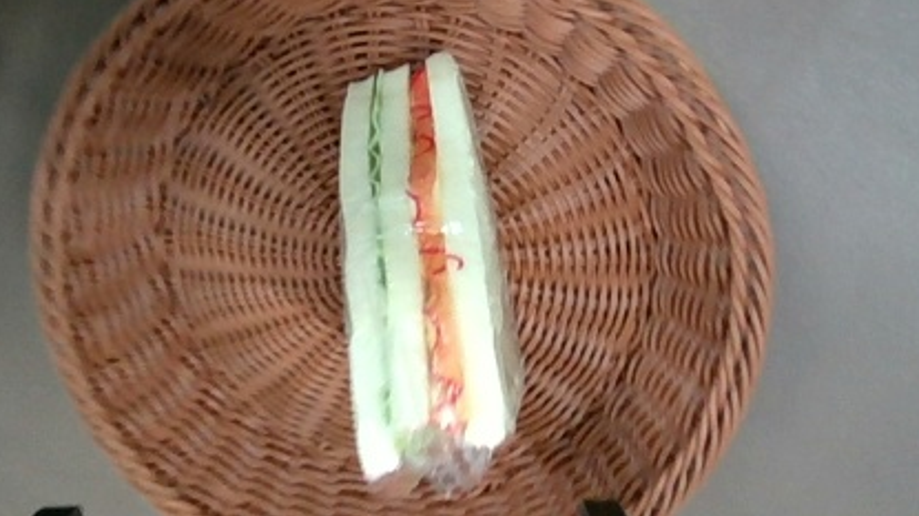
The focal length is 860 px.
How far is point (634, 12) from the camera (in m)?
0.30
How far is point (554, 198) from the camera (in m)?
0.36
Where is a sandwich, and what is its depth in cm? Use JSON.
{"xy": [426, 275], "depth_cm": 28.3}
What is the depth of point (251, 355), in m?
0.40
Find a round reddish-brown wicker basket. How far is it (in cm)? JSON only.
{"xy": [171, 297], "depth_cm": 39.6}
